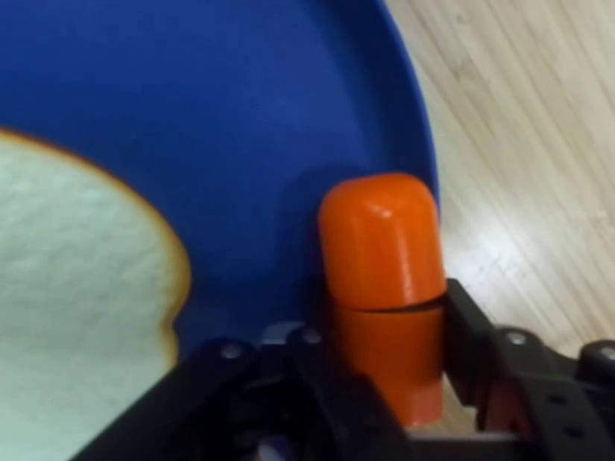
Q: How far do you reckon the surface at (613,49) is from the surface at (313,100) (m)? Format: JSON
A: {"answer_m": 0.102}
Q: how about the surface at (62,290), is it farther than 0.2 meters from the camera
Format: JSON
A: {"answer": false}
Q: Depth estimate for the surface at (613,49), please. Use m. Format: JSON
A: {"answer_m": 0.181}
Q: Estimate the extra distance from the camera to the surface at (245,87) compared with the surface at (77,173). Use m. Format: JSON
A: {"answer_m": 0.020}
